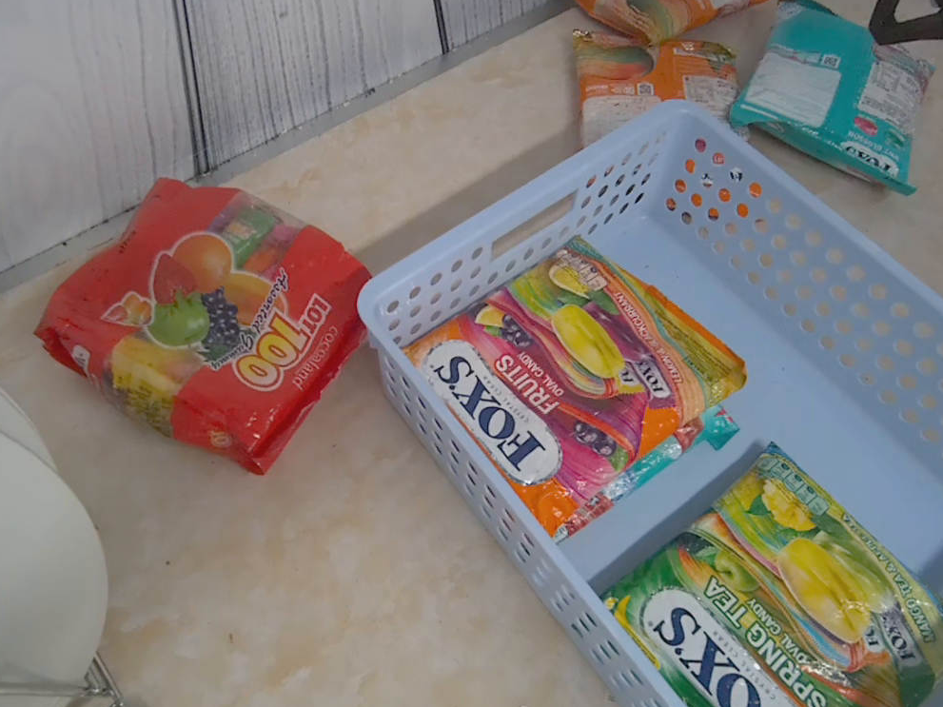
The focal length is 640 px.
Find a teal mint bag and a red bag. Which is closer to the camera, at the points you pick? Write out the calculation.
Teal mint bag: pixel (834, 92), depth ≈ 46.6 cm
Red bag: pixel (206, 319), depth ≈ 36.2 cm
Compare the depths: 36.2 < 46.6
Closer to the camera: red bag
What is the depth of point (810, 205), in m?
0.351
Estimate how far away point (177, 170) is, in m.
0.475
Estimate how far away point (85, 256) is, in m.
0.443
